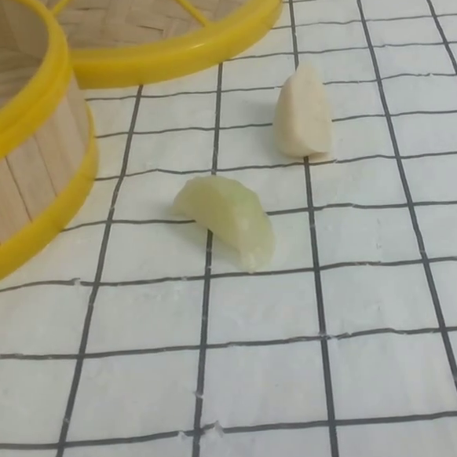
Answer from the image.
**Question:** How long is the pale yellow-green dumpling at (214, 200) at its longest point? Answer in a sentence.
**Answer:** Along its longest axis, the pale yellow-green dumpling at (214, 200) measures 2.1 inches.

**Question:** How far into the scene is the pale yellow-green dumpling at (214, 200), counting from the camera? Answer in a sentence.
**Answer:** The distance from the camera to the pale yellow-green dumpling at (214, 200) comes out to 12.7 inches.

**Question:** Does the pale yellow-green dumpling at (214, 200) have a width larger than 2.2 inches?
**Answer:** no

